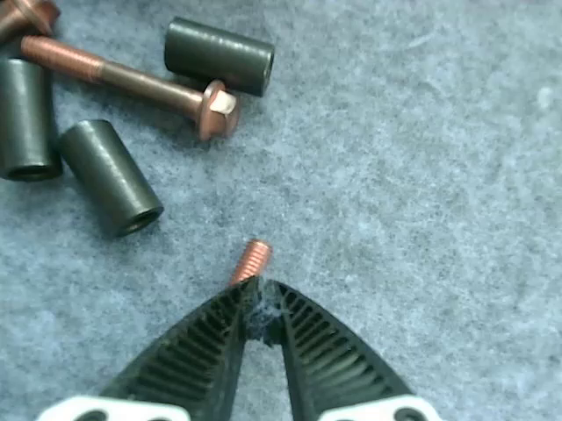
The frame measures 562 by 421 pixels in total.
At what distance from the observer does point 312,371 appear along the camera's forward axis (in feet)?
0.286

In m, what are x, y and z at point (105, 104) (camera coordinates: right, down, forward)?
(-0.064, -0.036, 0.137)

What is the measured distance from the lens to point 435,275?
0.464 feet

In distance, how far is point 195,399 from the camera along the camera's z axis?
3.13 inches

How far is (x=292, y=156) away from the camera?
0.141m

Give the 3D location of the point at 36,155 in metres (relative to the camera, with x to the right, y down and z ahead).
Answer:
(-0.076, -0.016, 0.119)

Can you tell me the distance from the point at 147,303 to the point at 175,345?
0.043 m

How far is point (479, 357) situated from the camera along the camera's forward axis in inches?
5.49

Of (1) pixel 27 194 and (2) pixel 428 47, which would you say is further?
(2) pixel 428 47

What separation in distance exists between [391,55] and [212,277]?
10.5cm

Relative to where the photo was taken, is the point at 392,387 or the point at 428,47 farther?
the point at 428,47

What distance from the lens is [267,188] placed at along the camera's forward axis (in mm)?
139

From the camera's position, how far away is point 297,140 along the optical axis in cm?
14.2

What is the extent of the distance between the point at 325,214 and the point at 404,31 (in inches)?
3.05

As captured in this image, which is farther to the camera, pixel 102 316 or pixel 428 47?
pixel 428 47

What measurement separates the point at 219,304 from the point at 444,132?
4.05 inches

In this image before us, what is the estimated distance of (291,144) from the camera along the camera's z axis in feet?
0.465

